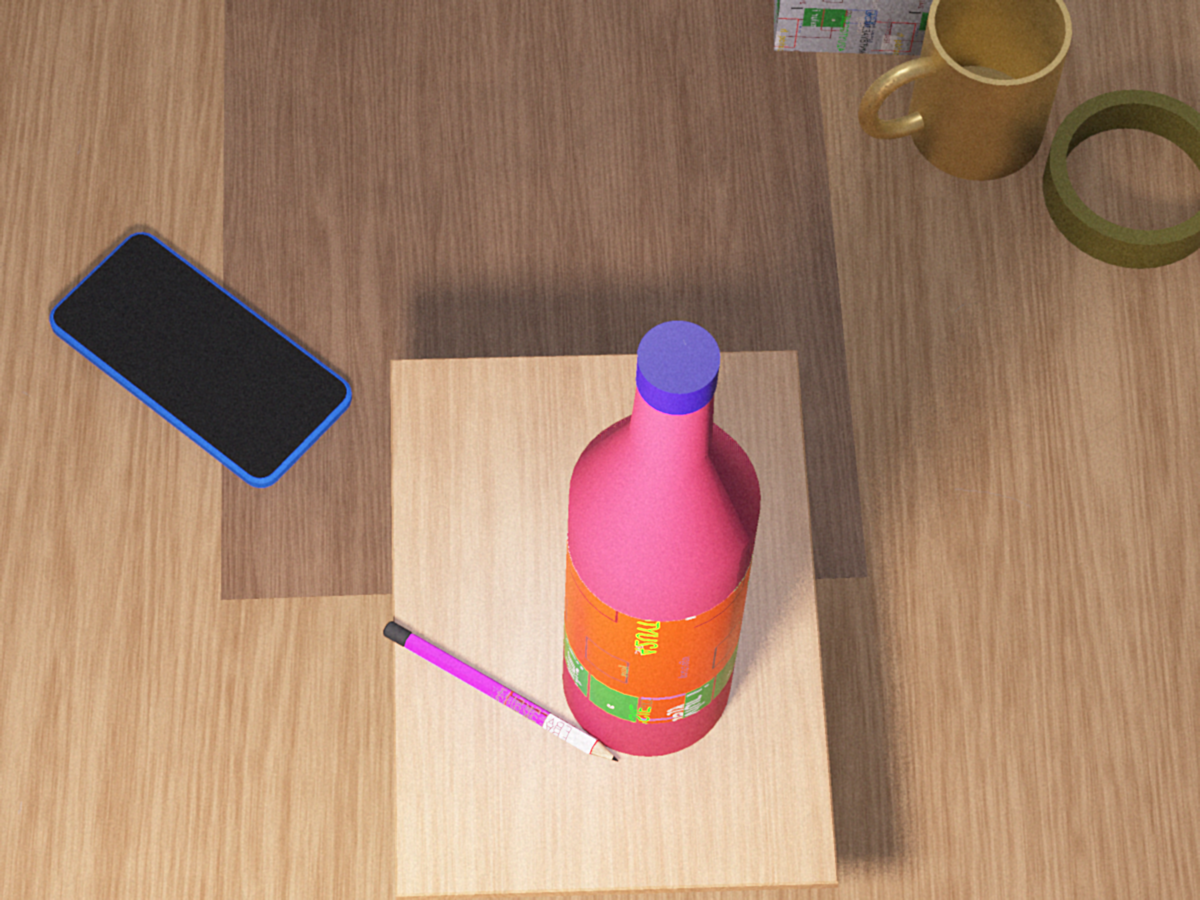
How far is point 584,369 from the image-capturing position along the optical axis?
1437 mm

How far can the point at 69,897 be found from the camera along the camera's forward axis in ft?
4.539

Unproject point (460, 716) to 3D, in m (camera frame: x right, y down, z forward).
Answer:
(-0.062, 0.119, 1.356)

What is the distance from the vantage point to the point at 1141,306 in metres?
1.537

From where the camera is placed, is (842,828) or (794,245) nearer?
(842,828)

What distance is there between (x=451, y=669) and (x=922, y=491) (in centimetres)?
26.9

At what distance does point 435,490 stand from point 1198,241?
1.384 feet

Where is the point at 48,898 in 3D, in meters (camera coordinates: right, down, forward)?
(-0.251, 0.204, 1.383)

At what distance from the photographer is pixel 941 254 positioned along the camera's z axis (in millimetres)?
1548

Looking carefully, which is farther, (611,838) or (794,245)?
(794,245)

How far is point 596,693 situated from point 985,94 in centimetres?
39.0

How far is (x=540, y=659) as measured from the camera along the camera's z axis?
53.92 inches

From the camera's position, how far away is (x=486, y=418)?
4.672 feet

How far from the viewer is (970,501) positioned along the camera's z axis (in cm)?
148.5

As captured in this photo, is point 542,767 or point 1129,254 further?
point 1129,254

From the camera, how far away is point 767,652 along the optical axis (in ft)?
4.508

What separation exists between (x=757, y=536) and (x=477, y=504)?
0.130 metres
